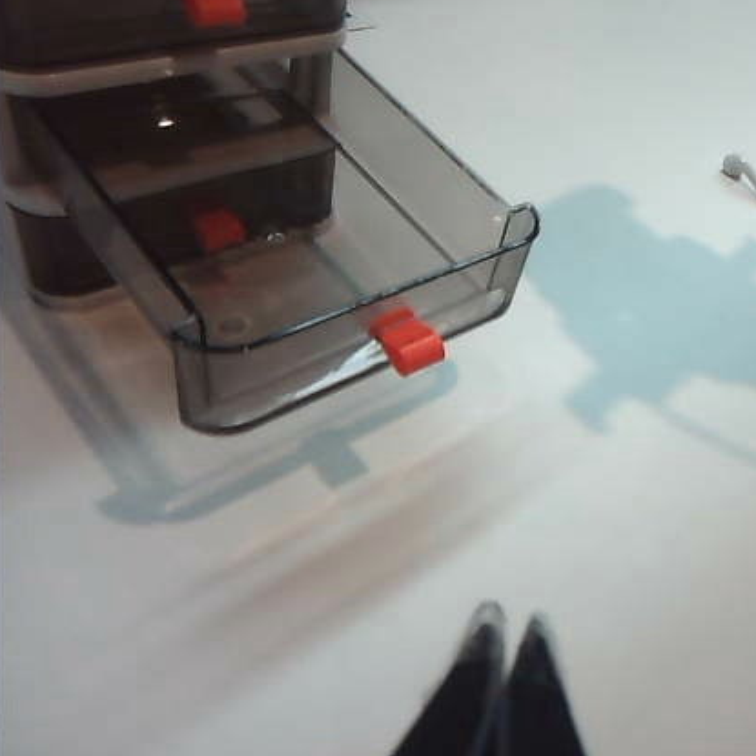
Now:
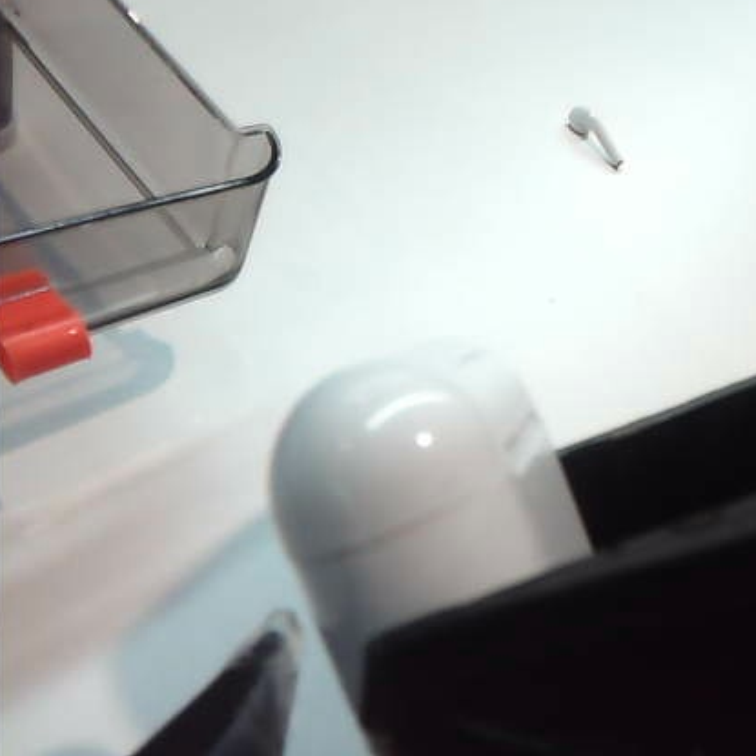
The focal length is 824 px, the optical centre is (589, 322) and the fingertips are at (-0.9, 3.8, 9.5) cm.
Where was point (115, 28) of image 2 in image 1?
[418, 141]
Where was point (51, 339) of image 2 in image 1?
[425, 348]
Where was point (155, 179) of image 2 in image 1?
[454, 249]
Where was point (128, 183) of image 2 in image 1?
[436, 253]
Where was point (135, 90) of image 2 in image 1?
[436, 185]
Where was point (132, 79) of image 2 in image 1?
[433, 178]
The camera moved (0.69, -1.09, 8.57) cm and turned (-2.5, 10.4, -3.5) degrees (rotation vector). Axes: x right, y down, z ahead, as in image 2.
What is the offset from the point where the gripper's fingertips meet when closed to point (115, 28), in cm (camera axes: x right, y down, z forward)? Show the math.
Same point in image 1: (418, 141)
Lens distortion: small
Corrected for the turn = (418, 141) rotated by (2.5, -10.4, 3.5) degrees = (265, 76)
Disparity in x = 265 - 115 = 150 px
Pixels from centre = 265 - 589 = -324 px
Depth = (focal length * move right - pixels from centre * move ahead) / disparity = (824 * 0.69 - (-324) * 8.57) / 150 = (568.56 - (-2776.68)) / 150 = 3345.24 / 150 = 22.3 cm
Right of the camera = (x - centre x) * depth / focal length = (115 - 589) * 22.3 / 824 = -12.8 cm
Down from the camera = (y - centre y) * depth / focal length = (28 - 322) * 22.3 / 824 = -8.0 cm
From the fingertips = (right, down, depth) - fingertips = (-12.8, -8.0, 22.3) - (-0.9, 3.8, 9.5) = (-11.9, -11.8, 12.8) cm
Between the fingers? no
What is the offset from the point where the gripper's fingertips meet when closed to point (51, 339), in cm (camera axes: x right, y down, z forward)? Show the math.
Same point in image 1: (425, 348)
Lens distortion: small
Corrected for the turn = (425, 348) rotated by (2.5, -10.4, 3.5) degrees = (262, 297)
Disparity in x = 262 - 51 = 211 px
Pixels from centre = 262 - 589 = -327 px
Depth = (focal length * move right - pixels from centre * move ahead) / disparity = (824 * 0.69 - (-327) * 8.57) / 211 = (568.56 - (-2802.39)) / 211 = 3370.95 / 211 = 16.0 cm
Right of the camera = (x - centre x) * depth / focal length = (51 - 589) * 16.0 / 824 = -10.4 cm
Down from the camera = (y - centre y) * depth / focal length = (339 - 322) * 16.0 / 824 = 0.3 cm
From the fingertips = (right, down, depth) - fingertips = (-10.4, 0.3, 16.0) - (-0.9, 3.8, 9.5) = (-9.5, -3.5, 6.5) cm
Between the fingers? no
